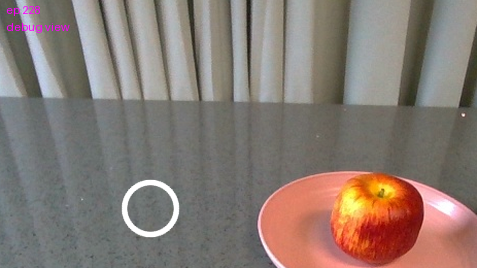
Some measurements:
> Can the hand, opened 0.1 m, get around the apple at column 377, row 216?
yes
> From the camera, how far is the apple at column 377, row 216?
0.302 m
